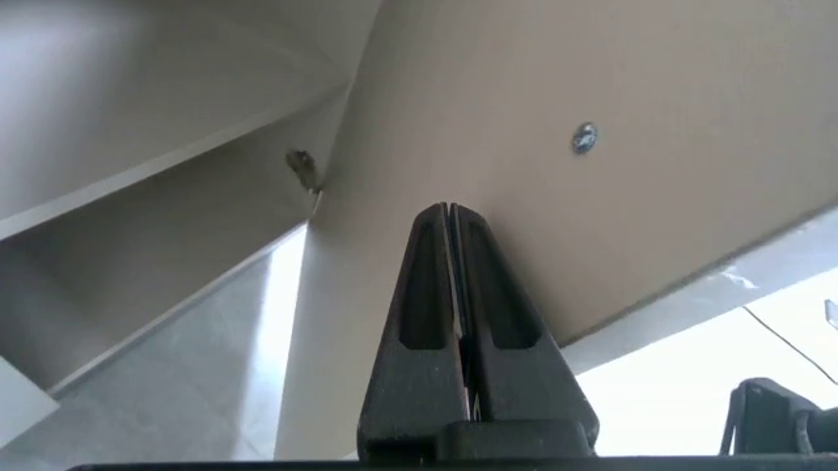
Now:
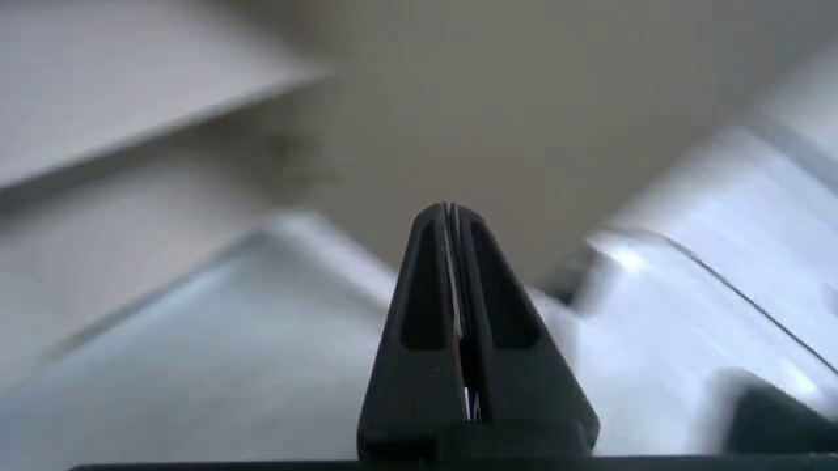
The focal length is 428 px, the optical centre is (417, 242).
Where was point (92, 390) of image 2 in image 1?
[96, 431]
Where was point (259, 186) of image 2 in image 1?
[267, 203]
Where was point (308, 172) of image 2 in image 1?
[324, 190]
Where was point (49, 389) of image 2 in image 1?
[48, 432]
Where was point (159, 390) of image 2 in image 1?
[168, 426]
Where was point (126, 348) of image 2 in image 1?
[131, 382]
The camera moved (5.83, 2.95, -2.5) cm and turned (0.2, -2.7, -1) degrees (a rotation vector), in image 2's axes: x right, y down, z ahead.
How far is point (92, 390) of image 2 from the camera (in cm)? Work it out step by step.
In image 1: (96, 431)
Lens distortion: small
Corrected for the turn = (96, 431) rotated by (-0.2, 2.7, 1) degrees = (123, 421)
Disparity in x = 123 - 92 = 31 px
Pixels from centre = 123 - 417 = -294 px
Depth = (focal length · move right - pixels from centre · move ahead) / disparity = (428 · 5.83 - (-294) · (-2.5)) / 31 = (2495.24 - 735) / 31 = 1760.24 / 31 = 56.8 cm
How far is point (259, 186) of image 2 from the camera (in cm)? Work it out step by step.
In image 1: (267, 203)
Lens distortion: small
Corrected for the turn = (267, 203) rotated by (-0.2, 2.7, 1) degrees = (290, 203)
Disparity in x = 290 - 259 = 31 px
Pixels from centre = 290 - 417 = -127 px
Depth = (focal length · move right - pixels from centre · move ahead) / disparity = (428 · 5.83 - (-127) · (-2.5)) / 31 = (2495.24 - 317.5) / 31 = 2177.74 / 31 = 70.2 cm
